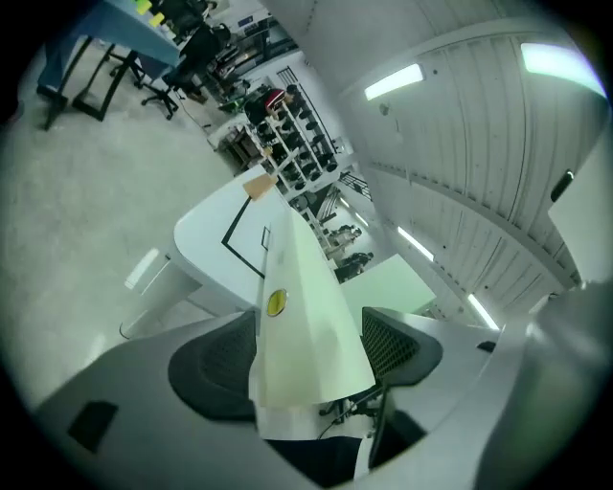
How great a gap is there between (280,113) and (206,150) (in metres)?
1.563

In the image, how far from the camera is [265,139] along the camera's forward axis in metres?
2.475

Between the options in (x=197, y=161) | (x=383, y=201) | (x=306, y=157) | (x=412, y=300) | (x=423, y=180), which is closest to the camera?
(x=412, y=300)

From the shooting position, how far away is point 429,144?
1.547 meters

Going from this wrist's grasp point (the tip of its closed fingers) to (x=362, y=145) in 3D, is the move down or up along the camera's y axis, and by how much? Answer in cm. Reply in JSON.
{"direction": "up", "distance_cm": 257.9}

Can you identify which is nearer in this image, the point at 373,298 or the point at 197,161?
the point at 373,298

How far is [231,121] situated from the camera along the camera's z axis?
1.655 m

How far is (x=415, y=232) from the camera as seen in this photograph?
328.9 cm

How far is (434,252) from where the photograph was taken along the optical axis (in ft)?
9.172

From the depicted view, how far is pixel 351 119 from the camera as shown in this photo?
288.0 centimetres

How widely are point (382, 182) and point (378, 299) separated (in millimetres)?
4072

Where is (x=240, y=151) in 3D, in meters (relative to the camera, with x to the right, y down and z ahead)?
(-1.209, -1.612, 2.211)

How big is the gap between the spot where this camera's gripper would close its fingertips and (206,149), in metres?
2.678

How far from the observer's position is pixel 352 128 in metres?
3.030

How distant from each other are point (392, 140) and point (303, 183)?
2079mm

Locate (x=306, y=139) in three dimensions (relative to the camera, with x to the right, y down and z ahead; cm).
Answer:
(-5.1, -210.0, 260.5)

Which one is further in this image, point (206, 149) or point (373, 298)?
point (206, 149)

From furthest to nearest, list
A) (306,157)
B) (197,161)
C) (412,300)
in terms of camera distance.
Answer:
(306,157), (197,161), (412,300)

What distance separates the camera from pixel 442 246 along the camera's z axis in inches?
96.05

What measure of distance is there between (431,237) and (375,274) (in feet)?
10.805

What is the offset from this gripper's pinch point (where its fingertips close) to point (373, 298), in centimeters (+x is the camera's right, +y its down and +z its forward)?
(23.3, 15.9, 38.4)

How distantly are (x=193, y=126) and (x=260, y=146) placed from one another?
118.9 cm

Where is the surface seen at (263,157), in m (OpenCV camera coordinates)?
(-0.709, -1.341, 2.061)

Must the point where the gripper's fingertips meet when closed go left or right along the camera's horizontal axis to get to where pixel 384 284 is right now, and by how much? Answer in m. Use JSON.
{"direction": "right", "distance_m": 0.282}

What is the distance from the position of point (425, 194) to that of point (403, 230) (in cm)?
103.3

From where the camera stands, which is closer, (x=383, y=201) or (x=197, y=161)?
(x=197, y=161)

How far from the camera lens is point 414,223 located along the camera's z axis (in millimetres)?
3162
